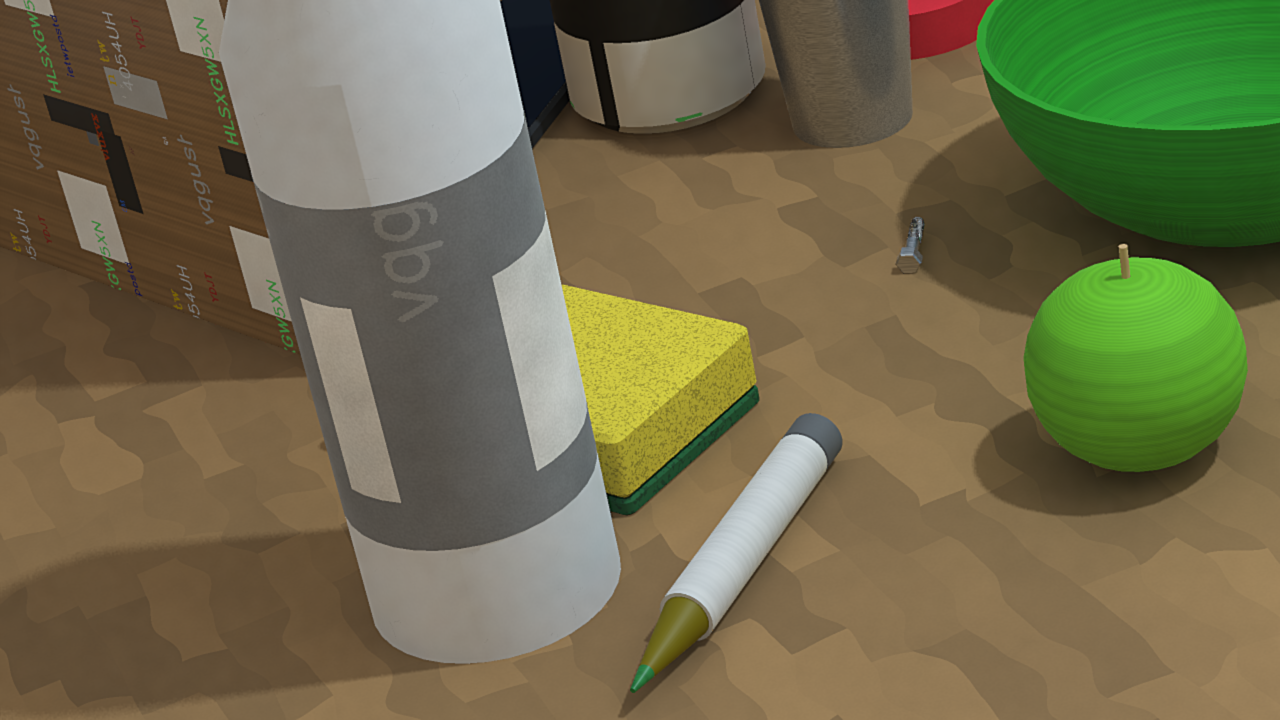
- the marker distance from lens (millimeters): 823
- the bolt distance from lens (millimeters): 968
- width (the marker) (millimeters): 16
